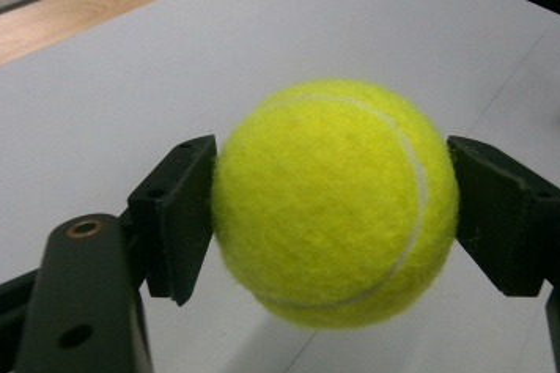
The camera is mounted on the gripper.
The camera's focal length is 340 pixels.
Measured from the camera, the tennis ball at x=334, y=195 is 3.1 in away.
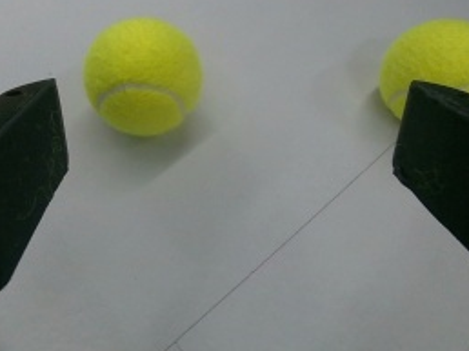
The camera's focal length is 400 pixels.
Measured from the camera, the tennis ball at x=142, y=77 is 7.7 in away.
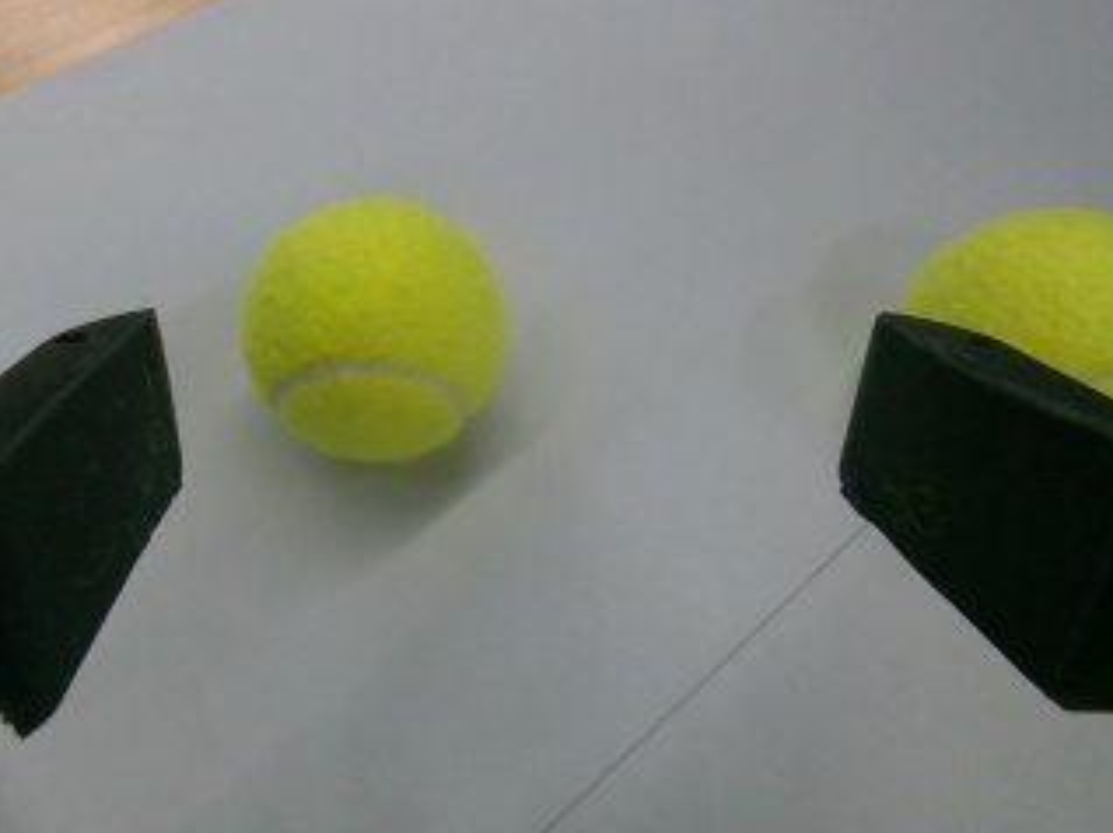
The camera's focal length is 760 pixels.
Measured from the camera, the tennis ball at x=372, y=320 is 6.4 in away.
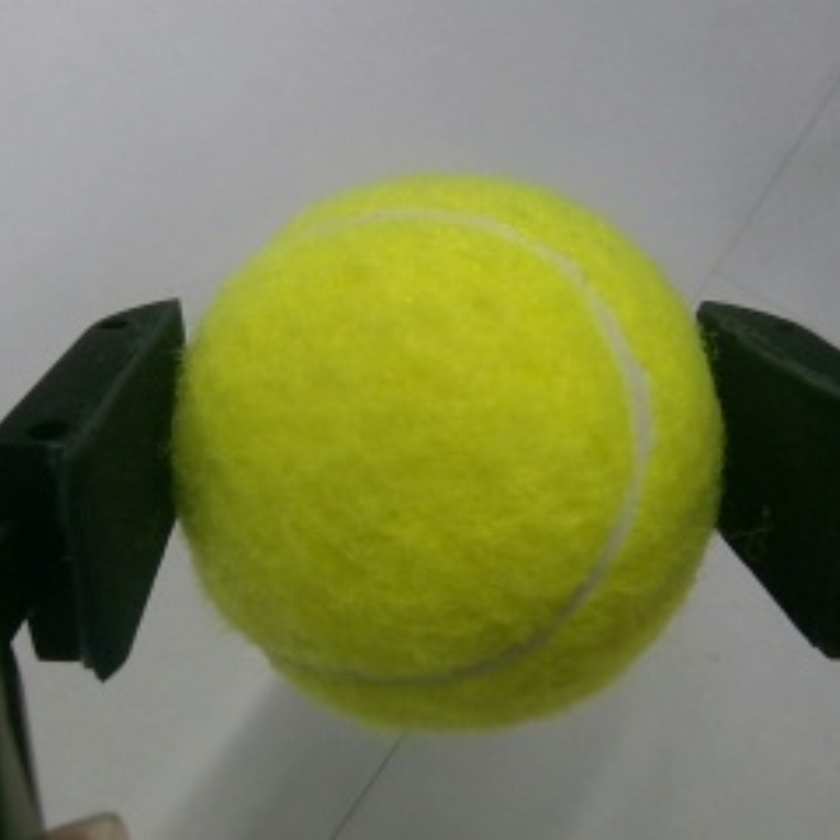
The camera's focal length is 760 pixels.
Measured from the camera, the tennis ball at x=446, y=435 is 3.1 in away.
